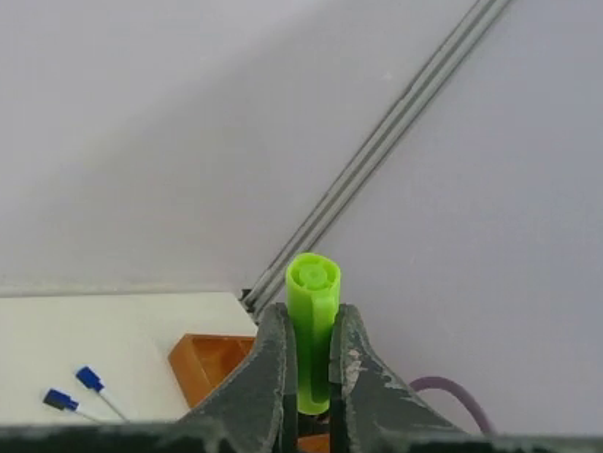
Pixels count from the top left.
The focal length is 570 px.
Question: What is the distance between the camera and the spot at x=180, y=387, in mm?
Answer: That's 735 mm.

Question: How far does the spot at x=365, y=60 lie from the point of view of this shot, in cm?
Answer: It's about 77.6 cm away.

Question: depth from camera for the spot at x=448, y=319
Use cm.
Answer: About 83.1 cm.

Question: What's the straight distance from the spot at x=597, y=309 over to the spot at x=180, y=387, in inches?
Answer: About 21.6 in apart.

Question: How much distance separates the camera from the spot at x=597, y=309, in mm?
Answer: I'd estimate 714 mm.

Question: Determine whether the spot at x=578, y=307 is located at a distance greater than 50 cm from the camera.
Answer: Yes.

